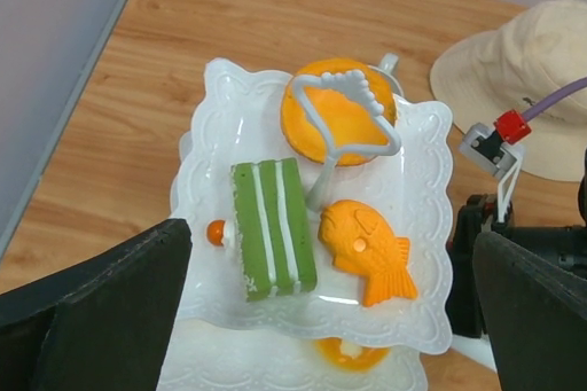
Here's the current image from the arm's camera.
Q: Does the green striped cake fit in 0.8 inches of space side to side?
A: no
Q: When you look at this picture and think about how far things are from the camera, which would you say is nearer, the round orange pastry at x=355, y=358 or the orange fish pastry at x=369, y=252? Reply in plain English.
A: Weighing the round orange pastry at x=355, y=358 against the orange fish pastry at x=369, y=252 for camera distance, the nearer is the orange fish pastry.
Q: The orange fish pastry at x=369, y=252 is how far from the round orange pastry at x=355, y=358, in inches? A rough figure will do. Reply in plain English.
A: The straight-line distance between the round orange pastry at x=355, y=358 and the orange fish pastry at x=369, y=252 is 5 inches.
